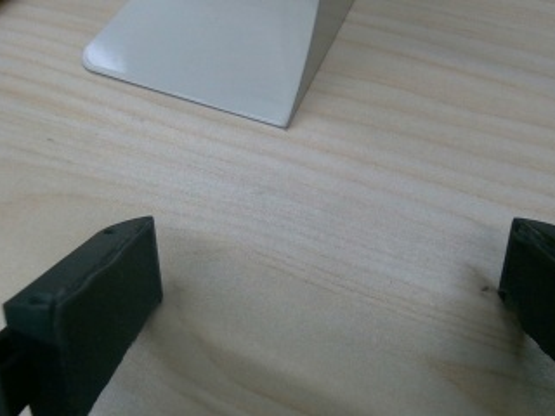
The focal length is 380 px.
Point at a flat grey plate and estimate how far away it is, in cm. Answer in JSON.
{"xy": [215, 52], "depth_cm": 13.9}
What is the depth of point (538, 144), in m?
0.125
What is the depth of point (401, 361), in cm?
9.3
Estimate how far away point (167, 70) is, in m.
0.137
